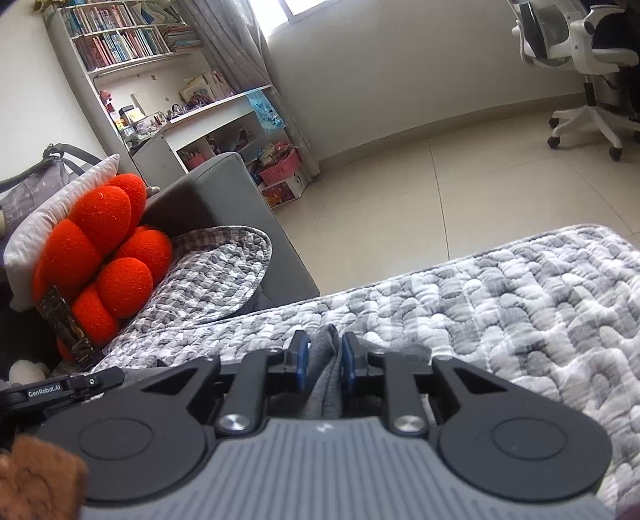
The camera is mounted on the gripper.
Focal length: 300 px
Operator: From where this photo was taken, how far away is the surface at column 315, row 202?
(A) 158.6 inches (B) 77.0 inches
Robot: B
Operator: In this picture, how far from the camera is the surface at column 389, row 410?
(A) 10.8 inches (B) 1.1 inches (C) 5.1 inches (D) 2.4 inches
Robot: D
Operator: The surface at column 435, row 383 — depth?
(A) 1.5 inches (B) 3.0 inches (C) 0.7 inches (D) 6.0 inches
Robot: B
